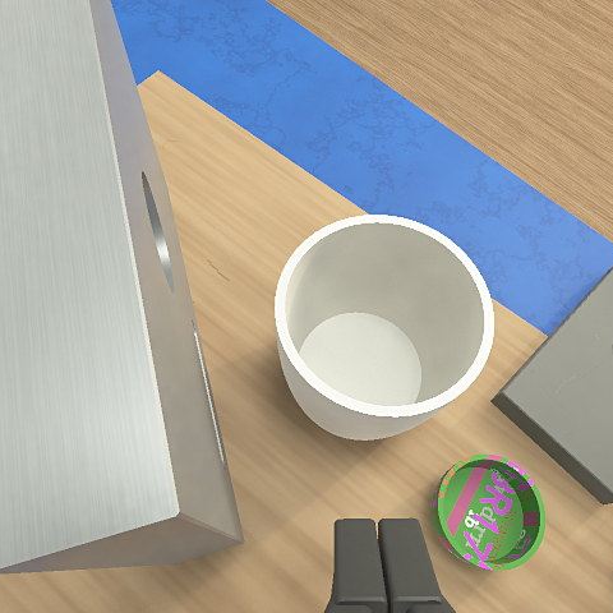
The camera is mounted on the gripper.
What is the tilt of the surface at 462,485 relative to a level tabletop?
0°
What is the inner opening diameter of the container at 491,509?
0.036 m
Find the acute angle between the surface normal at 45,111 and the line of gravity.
0°
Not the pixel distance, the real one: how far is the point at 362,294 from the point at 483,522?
0.101 m
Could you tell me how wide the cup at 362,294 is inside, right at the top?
0.064 m
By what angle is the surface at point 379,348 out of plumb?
90°
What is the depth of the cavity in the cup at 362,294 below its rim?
0.063 m
